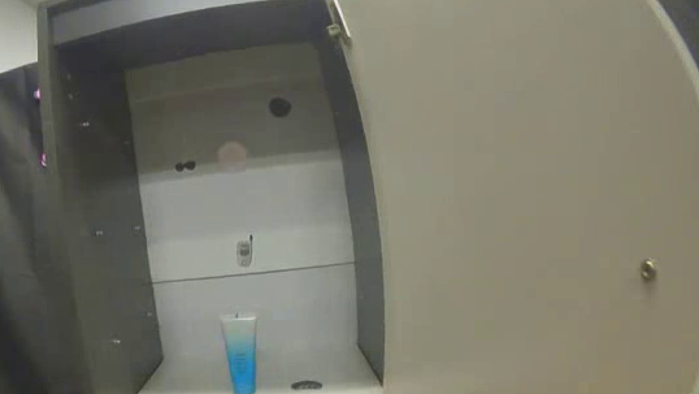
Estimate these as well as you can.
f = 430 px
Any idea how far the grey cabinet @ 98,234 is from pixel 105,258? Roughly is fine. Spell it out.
four centimetres

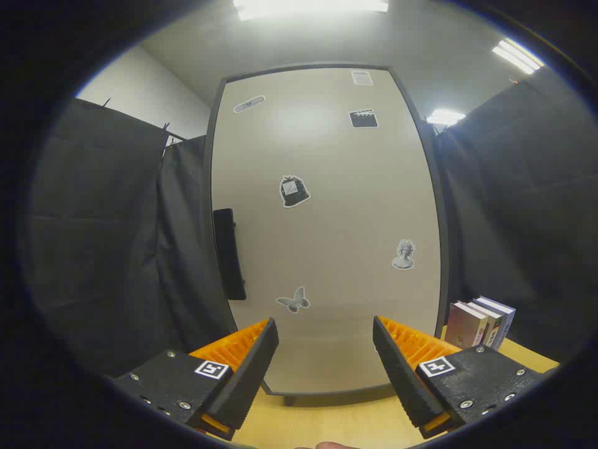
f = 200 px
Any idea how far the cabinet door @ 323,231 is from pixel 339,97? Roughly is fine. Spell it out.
twenty-six centimetres

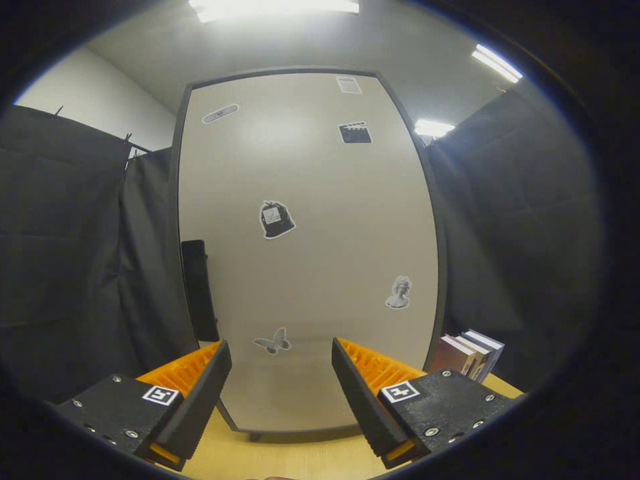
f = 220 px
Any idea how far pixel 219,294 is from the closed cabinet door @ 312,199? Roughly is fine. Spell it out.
seventeen centimetres

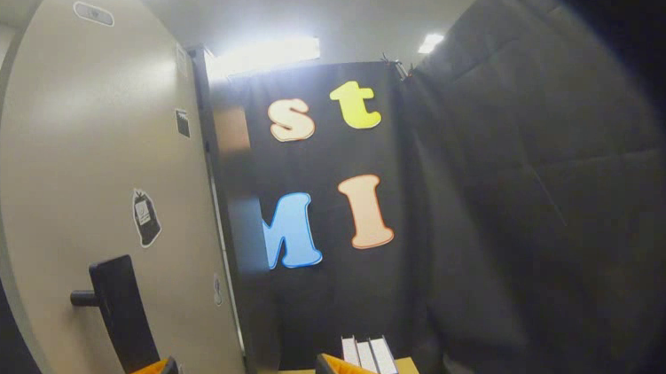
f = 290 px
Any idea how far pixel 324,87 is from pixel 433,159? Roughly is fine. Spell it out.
fifty-seven centimetres

